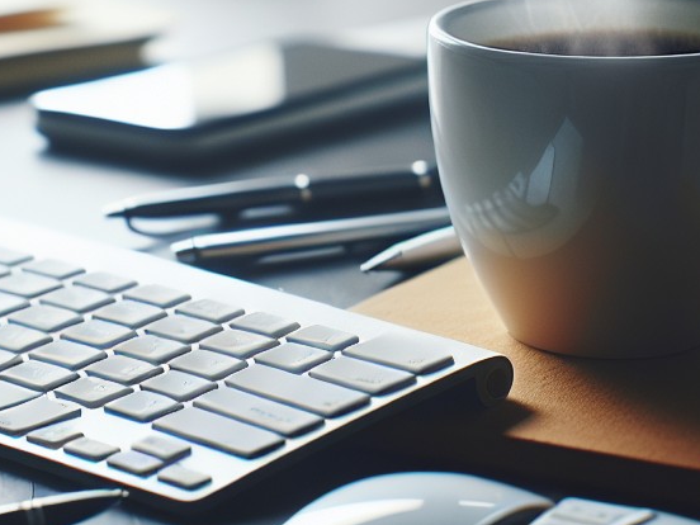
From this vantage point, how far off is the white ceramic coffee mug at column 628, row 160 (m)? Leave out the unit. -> 0.560
